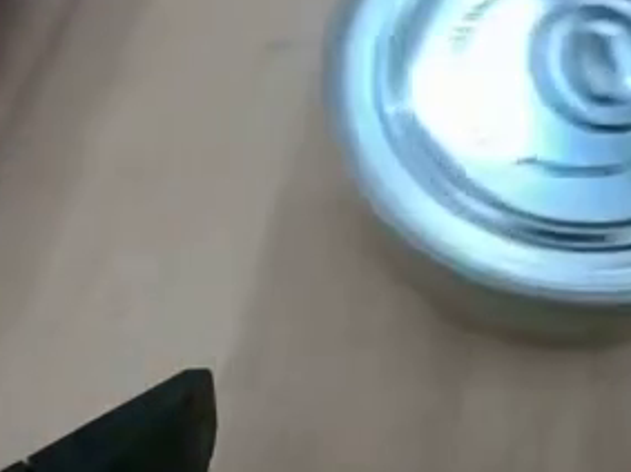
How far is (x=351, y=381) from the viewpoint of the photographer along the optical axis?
0.444ft

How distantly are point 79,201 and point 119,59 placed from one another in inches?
1.42

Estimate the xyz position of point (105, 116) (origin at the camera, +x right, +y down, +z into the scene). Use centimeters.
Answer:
(-4.7, -2.7, 16.8)

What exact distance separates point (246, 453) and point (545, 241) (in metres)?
0.068

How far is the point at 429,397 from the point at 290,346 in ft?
0.093

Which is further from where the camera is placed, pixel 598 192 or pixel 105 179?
pixel 105 179

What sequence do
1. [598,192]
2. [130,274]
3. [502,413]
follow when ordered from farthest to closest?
[130,274]
[502,413]
[598,192]

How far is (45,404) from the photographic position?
14.6cm

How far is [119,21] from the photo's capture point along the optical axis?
0.581 feet

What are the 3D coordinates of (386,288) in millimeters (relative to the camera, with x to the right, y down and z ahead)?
(14, 10, 141)

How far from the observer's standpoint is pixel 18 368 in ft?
0.491

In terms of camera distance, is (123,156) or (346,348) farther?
(123,156)

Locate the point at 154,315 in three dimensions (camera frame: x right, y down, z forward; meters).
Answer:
(-0.032, 0.016, 0.148)

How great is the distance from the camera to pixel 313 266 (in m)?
0.145

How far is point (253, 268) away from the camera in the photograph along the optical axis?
5.81 inches

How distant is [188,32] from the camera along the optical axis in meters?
0.172

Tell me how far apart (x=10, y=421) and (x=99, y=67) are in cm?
8.2

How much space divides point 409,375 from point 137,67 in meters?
0.095

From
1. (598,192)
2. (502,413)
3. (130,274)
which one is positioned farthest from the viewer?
(130,274)

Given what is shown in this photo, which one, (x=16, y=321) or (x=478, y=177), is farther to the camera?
(x=16, y=321)

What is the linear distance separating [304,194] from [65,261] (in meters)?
0.053

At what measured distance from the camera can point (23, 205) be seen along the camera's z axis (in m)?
0.163

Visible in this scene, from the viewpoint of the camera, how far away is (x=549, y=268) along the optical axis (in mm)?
106
